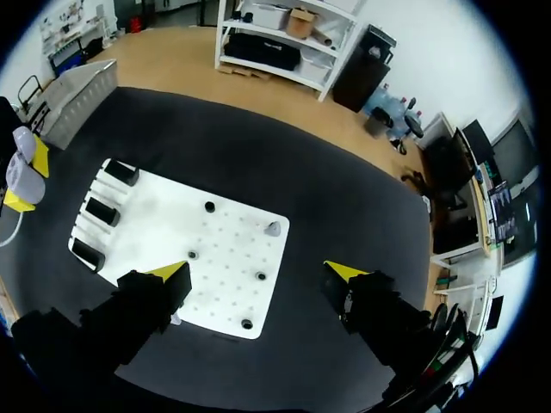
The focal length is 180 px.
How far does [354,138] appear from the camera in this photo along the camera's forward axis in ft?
4.87

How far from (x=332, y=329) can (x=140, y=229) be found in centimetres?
28.5

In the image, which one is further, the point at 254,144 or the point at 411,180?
the point at 411,180

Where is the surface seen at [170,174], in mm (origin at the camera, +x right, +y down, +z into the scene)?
(-127, -37, 227)

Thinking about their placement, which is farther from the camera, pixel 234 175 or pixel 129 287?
pixel 234 175

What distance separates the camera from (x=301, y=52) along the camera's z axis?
1300 millimetres

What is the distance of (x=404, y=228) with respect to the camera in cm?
28.1

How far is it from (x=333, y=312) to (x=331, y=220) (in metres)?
0.13

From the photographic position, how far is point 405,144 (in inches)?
68.40

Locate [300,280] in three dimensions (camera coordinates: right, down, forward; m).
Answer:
(0.046, 0.101, 0.211)

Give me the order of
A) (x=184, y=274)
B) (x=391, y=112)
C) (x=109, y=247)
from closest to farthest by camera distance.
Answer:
1. (x=184, y=274)
2. (x=109, y=247)
3. (x=391, y=112)

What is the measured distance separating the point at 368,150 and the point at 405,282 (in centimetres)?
156.7

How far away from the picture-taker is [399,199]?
306mm

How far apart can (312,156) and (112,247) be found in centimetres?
32.8

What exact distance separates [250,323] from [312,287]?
9.2 cm

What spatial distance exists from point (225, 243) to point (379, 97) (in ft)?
7.06

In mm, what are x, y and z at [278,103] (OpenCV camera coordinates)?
(134, -851, 1432)

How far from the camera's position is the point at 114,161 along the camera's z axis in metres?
0.18

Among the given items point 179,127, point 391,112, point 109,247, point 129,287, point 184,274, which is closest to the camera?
point 129,287

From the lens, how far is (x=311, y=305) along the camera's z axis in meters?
0.20

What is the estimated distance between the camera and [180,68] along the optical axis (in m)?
1.42

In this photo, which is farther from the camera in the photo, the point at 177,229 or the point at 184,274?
the point at 177,229

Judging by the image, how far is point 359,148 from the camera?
4.736 ft
